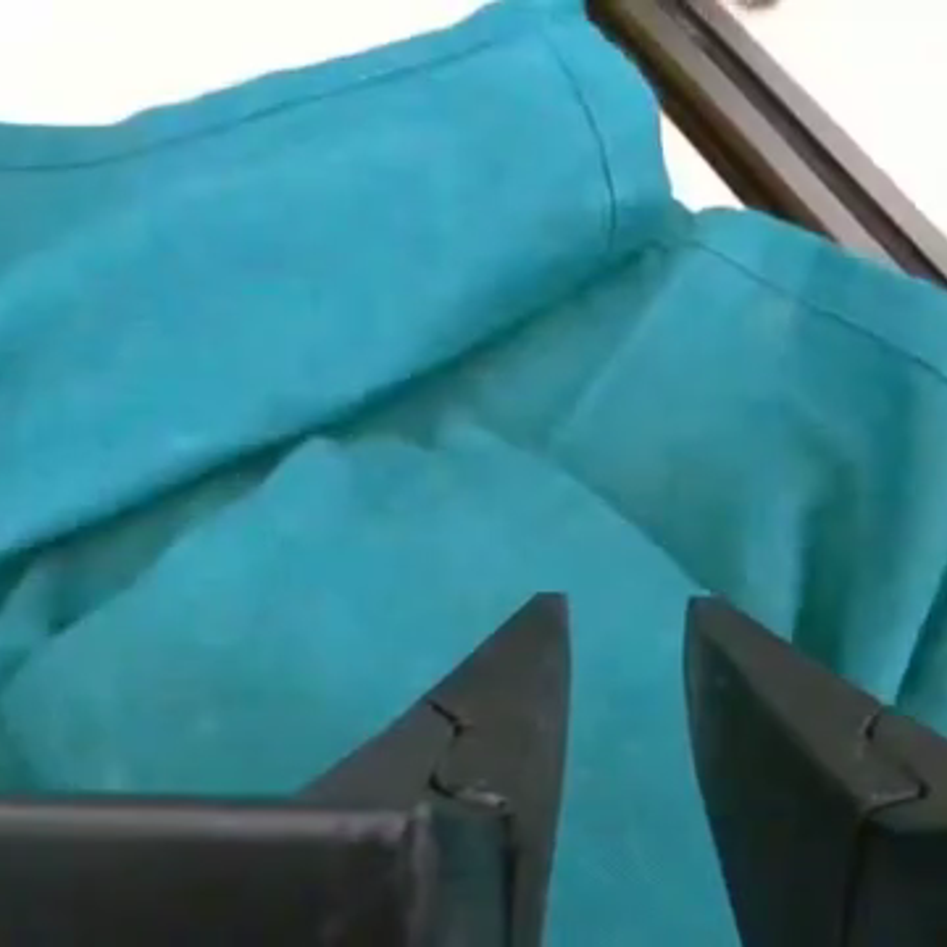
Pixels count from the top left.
Operator: How far in front of the end effector tip, along its axis, is the cloth near (240, 380), in metres?
Robot: 0.063
Operator: What lateral and vertical jog brings the TCP onto the line toward the cloth near (240, 380), in metres? Use signs: + is right and down.
Robot: -0.068, -0.018
